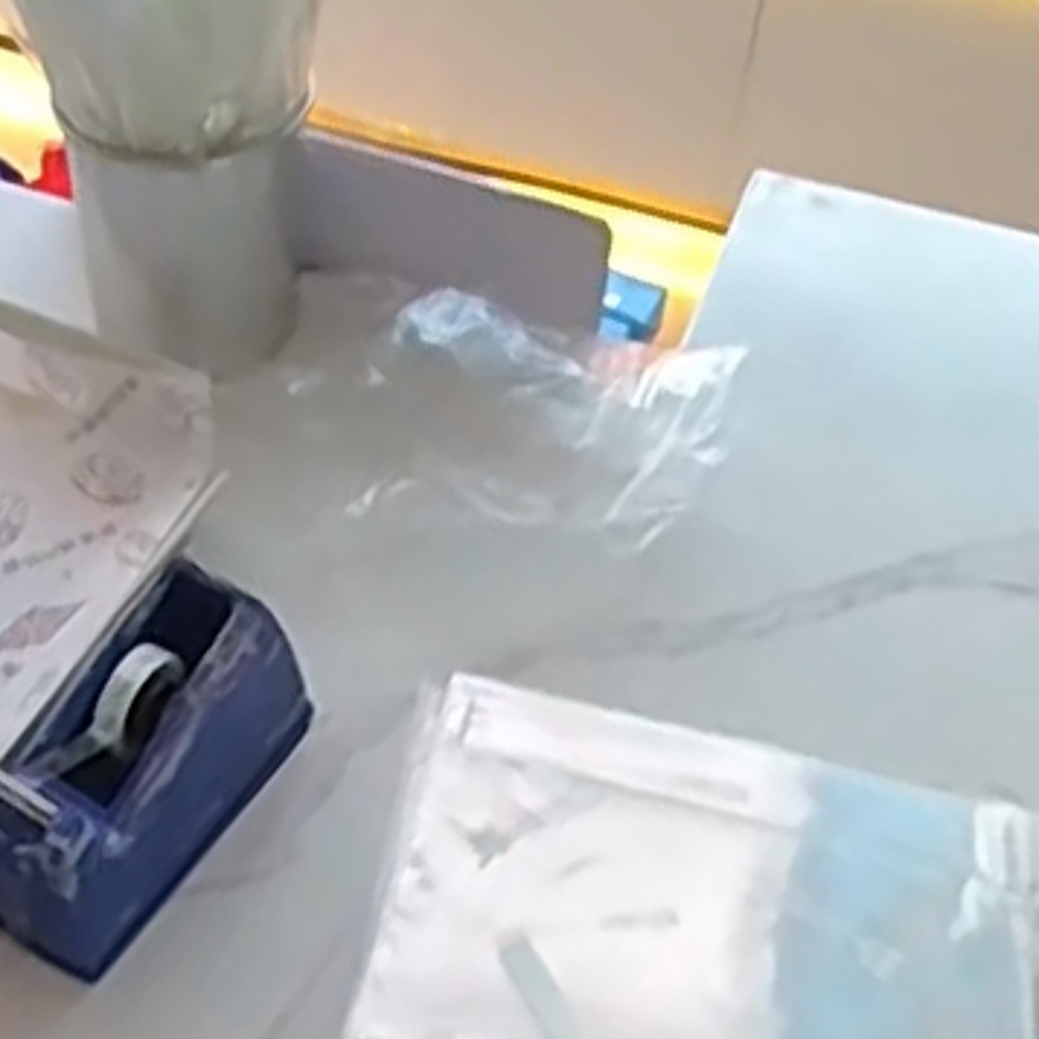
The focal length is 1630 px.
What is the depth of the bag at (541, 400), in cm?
72.2
